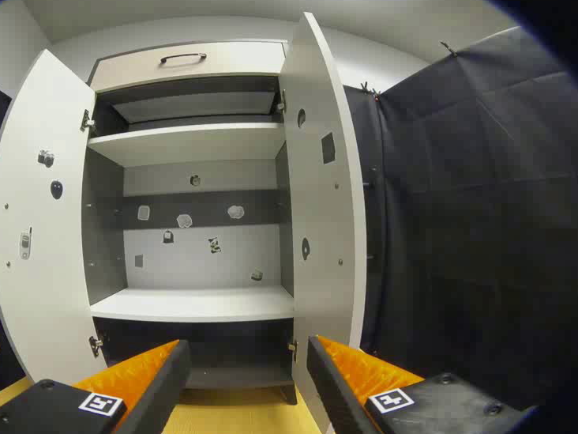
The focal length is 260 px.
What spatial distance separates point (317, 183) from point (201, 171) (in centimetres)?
50.3

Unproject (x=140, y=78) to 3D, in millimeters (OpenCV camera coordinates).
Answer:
(-338, -394, 445)

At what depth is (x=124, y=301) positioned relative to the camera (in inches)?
19.53

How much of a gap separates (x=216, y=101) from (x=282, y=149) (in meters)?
0.26

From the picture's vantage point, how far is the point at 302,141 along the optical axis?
0.43 metres

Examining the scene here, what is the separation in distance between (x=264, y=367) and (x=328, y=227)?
18.11 inches

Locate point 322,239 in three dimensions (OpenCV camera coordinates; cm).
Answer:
(4.9, 3.7, 35.8)

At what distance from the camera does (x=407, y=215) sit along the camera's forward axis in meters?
1.08

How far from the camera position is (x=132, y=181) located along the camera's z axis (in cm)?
69.0

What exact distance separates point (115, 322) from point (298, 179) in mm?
634

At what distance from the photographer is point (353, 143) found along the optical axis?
0.28 metres

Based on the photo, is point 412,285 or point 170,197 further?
point 412,285

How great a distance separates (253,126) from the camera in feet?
1.73

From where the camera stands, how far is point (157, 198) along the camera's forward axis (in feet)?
2.33

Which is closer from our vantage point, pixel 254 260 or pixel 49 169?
pixel 49 169

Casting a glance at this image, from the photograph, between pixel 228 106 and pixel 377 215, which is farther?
pixel 377 215

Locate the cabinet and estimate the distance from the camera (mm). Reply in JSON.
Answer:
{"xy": [191, 147], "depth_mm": 609}

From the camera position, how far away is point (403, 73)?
137.0 cm
